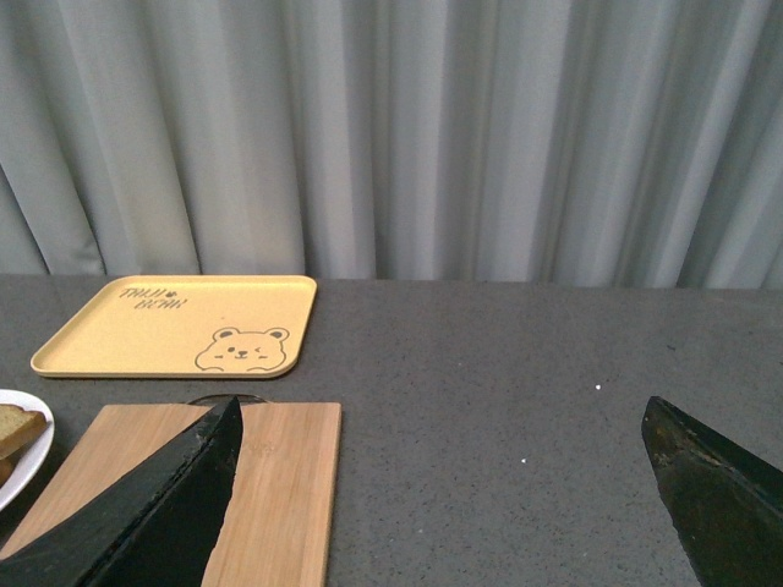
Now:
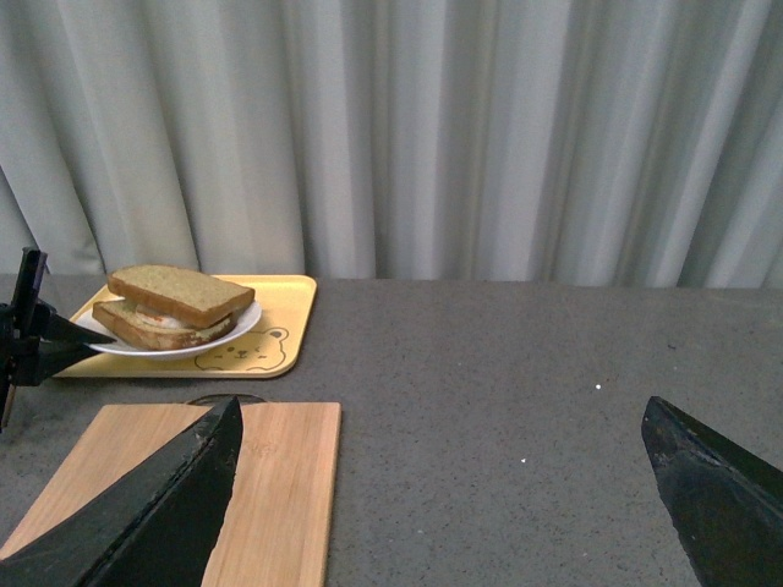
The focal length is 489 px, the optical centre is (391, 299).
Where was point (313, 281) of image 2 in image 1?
[313, 282]
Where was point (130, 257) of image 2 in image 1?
[130, 257]
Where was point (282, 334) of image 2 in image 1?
[282, 334]
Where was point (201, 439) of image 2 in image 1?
on the gripper
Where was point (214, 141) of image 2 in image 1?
[215, 141]
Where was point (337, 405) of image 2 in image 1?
[337, 405]
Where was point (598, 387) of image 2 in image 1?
[598, 387]
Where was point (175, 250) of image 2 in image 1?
[176, 250]
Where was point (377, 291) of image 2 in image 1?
[377, 292]
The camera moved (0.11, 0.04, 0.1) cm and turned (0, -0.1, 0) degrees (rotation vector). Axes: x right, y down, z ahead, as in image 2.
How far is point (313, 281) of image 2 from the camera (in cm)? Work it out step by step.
Same point in image 1: (313, 282)
Lens distortion: small
Corrected for the turn = (313, 282) rotated by (0, 0.1, 0) degrees = (314, 282)
Disparity in x = 314 - 313 = 1 px, too small to triangulate
Estimated depth ≈ 72.5 cm
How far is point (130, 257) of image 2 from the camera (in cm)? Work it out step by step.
Same point in image 1: (130, 257)
Lens distortion: small
Corrected for the turn = (130, 257) rotated by (0, 0.1, 0) degrees = (131, 257)
Disparity in x = 131 - 130 = 1 px, too small to triangulate
Estimated depth ≈ 73.8 cm
